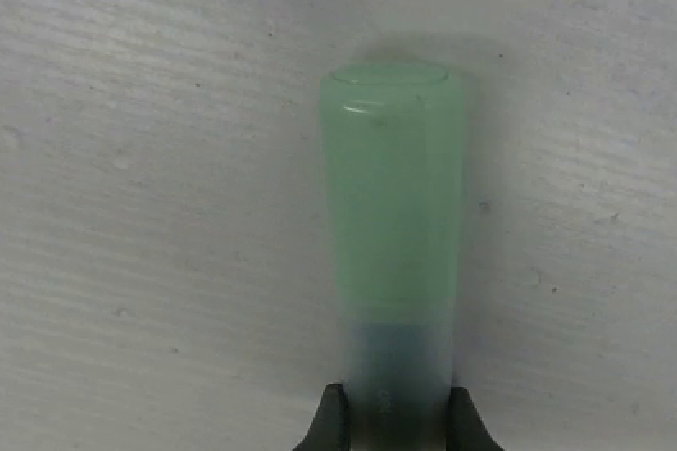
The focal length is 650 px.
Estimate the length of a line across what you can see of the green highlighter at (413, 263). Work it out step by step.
Real size: about 2.3 cm
Opposite edges: (335, 263), (456, 263)
Size in pixels = 456 - 335 = 121 px
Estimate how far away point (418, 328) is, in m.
0.128
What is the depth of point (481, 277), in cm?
13.4
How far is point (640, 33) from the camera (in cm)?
10.6
